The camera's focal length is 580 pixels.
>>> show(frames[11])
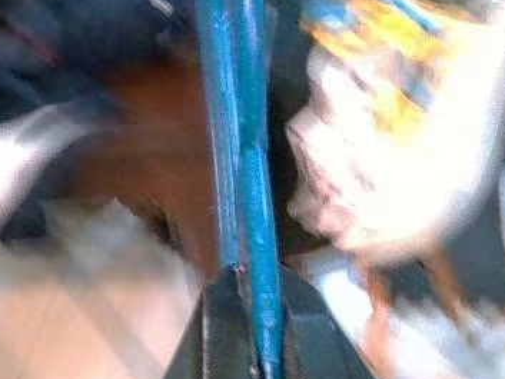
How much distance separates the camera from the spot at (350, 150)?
61.8 centimeters
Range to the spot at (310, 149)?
62.0 centimeters
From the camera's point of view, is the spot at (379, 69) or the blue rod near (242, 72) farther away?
The spot at (379, 69)
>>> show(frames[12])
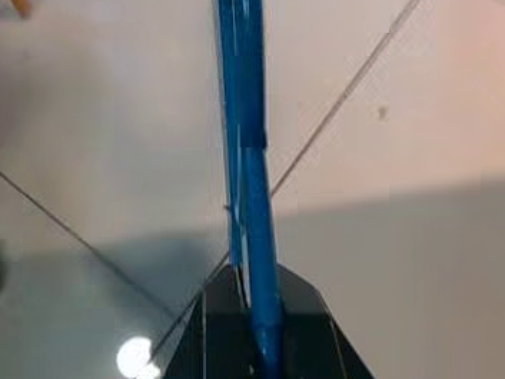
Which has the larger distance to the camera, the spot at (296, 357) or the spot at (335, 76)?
The spot at (335, 76)
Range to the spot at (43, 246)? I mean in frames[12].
81.6 centimeters
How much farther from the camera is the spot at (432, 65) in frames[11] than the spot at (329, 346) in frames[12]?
54.7 centimeters
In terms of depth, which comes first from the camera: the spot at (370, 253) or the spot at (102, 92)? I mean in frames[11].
The spot at (102, 92)
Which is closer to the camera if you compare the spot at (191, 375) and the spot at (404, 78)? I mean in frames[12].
The spot at (191, 375)
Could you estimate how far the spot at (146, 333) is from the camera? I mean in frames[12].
75.1 centimeters
